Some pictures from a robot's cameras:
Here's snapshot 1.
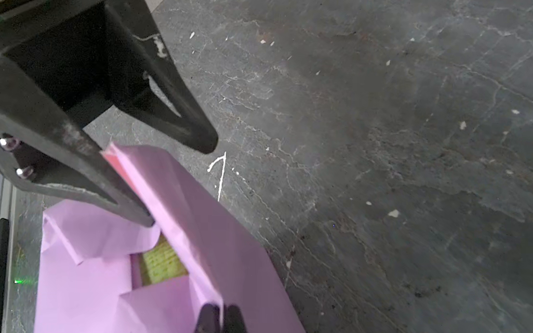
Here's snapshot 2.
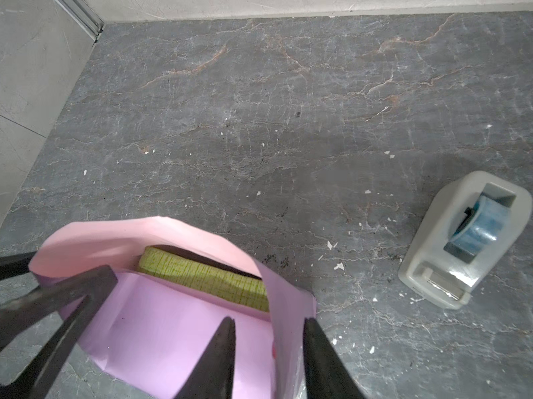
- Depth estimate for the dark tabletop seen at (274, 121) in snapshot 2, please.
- 13.0 inches
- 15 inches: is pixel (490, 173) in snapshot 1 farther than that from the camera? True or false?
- False
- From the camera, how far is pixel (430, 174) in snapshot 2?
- 10.0 inches
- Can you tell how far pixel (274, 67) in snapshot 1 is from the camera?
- 12.8 inches
